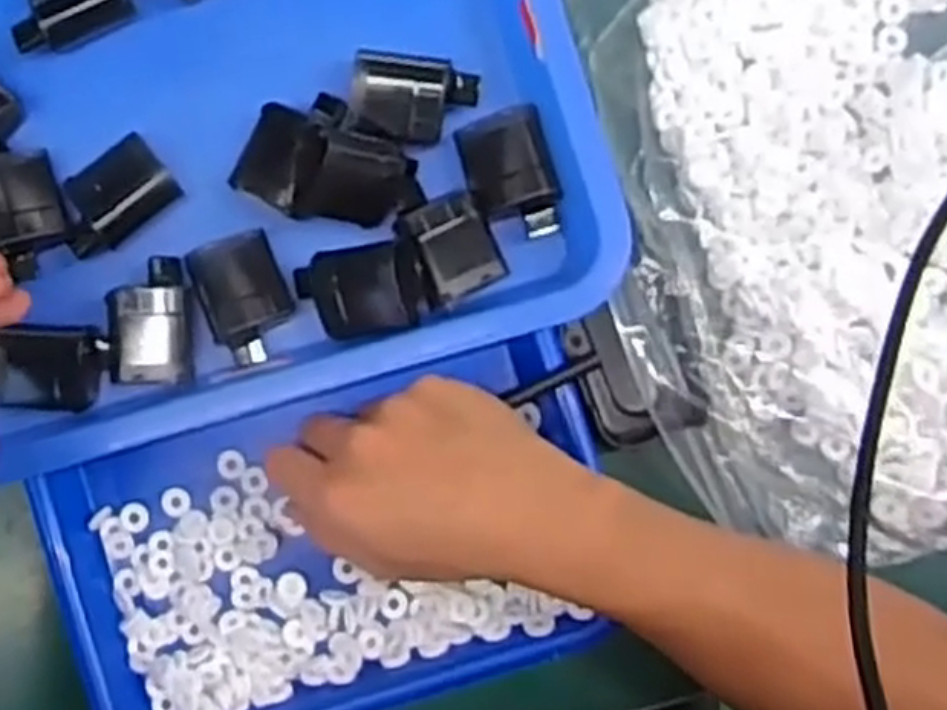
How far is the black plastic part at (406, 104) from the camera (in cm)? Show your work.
Edge pixels: (349, 98), (478, 98)
True size ≈ 5.7 cm
Apparent size = 478 - 349 = 129 px
Focal length ≈ 1110 px
Depth = focal length * true size / apparent size = 1110 * 5.7 / 129 = 49.0 cm
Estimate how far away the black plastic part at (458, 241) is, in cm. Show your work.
Edge pixels: (430, 201), (475, 293)
True size ≈ 4.4 cm
Apparent size = sqrt((475 - 430)^2 + (293 - 201)^2) = 102 px
Depth = focal length * true size / apparent size = 1110 * 4.4 / 102 = 47.9 cm
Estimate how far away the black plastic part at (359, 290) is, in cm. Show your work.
Edge pixels: (300, 297), (419, 277)
True size ≈ 5.2 cm
Apparent size = sqrt((419 - 300)^2 + (297 - 277)^2) = 121 px
Depth = focal length * true size / apparent size = 1110 * 5.2 / 121 = 47.7 cm
